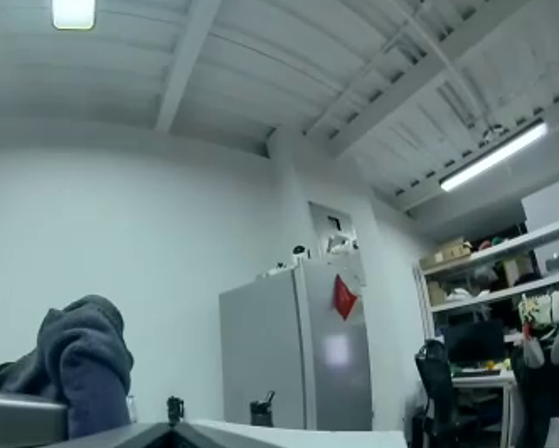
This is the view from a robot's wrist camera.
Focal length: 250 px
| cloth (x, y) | (69, 361) |
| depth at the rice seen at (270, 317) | not in view |
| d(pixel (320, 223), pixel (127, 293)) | 54 inches |
